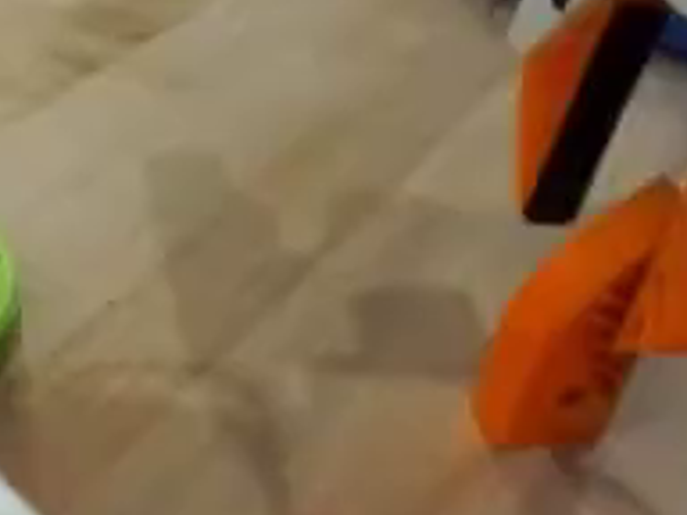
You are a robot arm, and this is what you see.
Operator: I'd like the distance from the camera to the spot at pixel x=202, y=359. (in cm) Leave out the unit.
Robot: 41.8
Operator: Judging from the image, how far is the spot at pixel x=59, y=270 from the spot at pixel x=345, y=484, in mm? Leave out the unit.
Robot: 126
